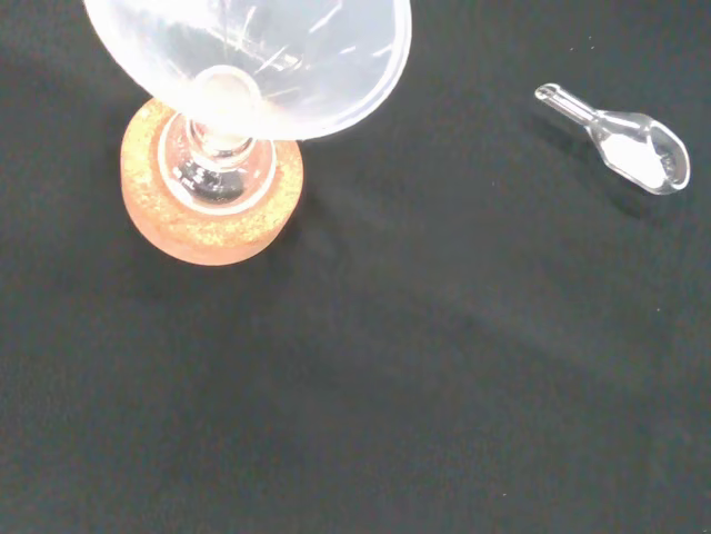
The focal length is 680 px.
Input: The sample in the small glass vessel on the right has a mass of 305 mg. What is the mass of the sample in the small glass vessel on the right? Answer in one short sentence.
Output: The sample has a mass of 305 mg.
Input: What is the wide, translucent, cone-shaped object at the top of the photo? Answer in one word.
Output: Funnel
Input: Compute the depth of the surface at (361, 224) in camera coordinates. Give it in mm.
Output: 345 millimetres
Input: The surface at (297, 494) and the surface at (638, 19): distance in mm?
Output: 367 millimetres
Input: Compute the norm of the vector from the surface at (670, 297) to the round-bottom flask @ (218, 170). Give it in mm.
Output: 271 millimetres
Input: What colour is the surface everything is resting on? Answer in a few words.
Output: Dark grey, nearly black.
Input: How much larger is the depth of the surface at (670, 297) than that of the round-bottom flask @ (218, 170) in mm?
Output: 116 millimetres
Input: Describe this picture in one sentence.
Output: A translucent funnel sits in a glass flask on a cork ring, with a small glass scoop-shaped vessel holding white material to the right on a dark surface.
